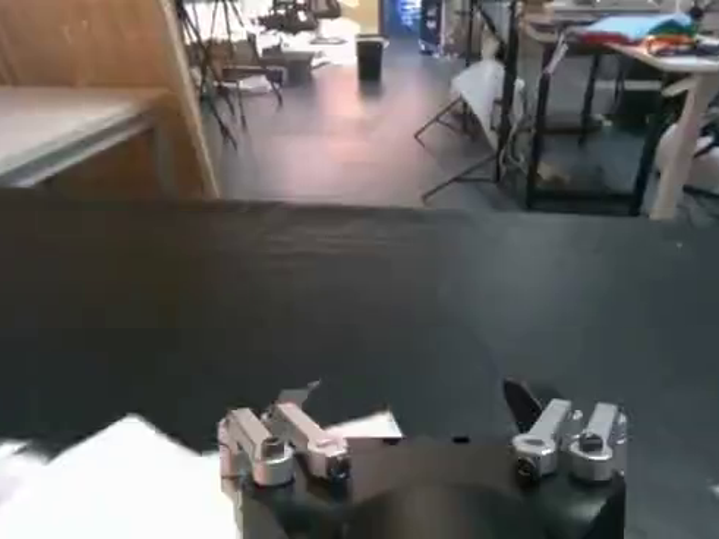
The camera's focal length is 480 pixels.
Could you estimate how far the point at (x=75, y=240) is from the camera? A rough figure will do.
approximately 53 cm
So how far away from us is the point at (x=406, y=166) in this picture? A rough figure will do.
approximately 303 cm
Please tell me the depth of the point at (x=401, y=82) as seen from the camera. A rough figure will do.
approximately 504 cm
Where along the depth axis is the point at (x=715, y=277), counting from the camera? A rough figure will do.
approximately 40 cm
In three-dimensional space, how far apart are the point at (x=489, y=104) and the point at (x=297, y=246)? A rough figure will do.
approximately 312 cm
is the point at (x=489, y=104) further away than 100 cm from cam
yep
